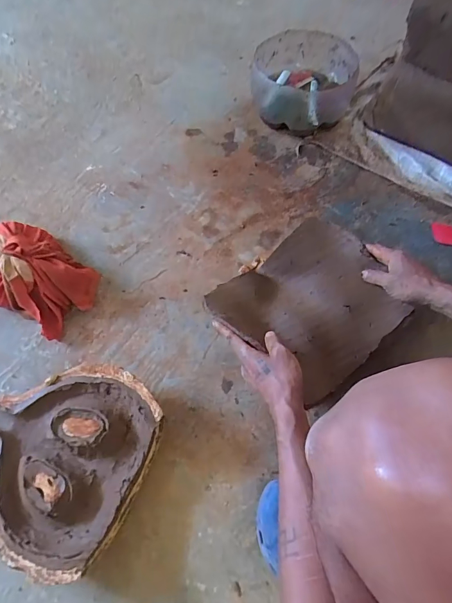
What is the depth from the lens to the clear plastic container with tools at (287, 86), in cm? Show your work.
Opposite edges: (250, 80), (357, 80)
Real size across the line of sight ≈ 25.9 cm
Size in pixels = 357 − 250 = 107 px
Focal length ≈ 370 px
Distance = focal length × real size / size in pixels = 370 × 25.9 / 107 = 89.6 cm
